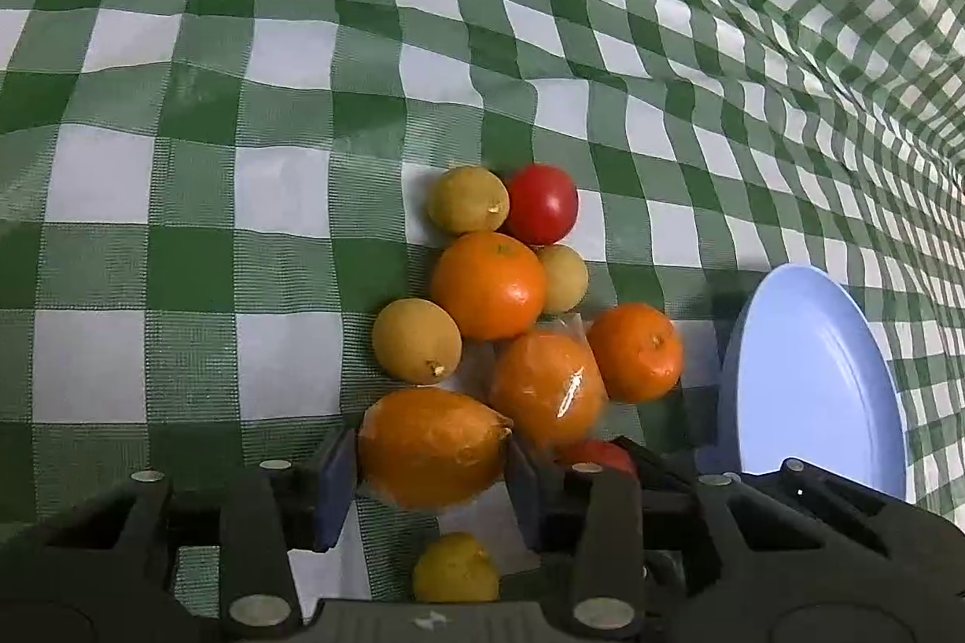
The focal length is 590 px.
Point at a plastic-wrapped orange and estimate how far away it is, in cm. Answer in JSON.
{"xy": [432, 447], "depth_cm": 13.7}
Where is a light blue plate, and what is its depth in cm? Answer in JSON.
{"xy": [822, 372], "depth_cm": 28.4}
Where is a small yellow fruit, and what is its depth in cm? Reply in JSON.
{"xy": [456, 569], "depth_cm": 14.8}
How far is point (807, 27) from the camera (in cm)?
45.2
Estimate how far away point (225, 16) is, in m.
0.192
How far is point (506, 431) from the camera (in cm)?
14.3
